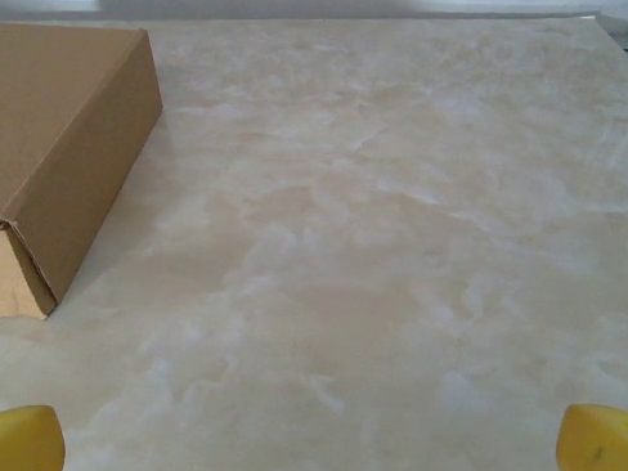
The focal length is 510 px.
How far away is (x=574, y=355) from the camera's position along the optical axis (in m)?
0.20

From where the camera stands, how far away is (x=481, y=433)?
179 millimetres

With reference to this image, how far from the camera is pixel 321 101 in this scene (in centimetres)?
32.5

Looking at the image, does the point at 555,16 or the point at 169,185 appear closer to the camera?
the point at 169,185

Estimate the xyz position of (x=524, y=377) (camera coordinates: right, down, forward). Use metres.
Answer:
(0.081, 0.055, 0.194)

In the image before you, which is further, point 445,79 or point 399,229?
point 445,79

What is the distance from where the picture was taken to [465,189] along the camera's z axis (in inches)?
10.56

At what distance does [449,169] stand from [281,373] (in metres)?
0.15

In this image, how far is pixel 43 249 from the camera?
197 millimetres

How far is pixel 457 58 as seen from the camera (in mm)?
367

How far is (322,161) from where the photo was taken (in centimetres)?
28.2

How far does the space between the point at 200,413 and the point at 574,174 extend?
0.758 feet

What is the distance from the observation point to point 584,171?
0.28 meters

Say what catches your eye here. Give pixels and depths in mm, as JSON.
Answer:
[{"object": "brown box", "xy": [0, 144], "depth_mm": 206}]

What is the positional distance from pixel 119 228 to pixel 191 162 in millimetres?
58

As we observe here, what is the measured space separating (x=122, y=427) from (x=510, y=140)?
0.829ft

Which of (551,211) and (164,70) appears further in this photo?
(164,70)

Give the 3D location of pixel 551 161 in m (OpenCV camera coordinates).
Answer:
(0.134, -0.042, 0.286)
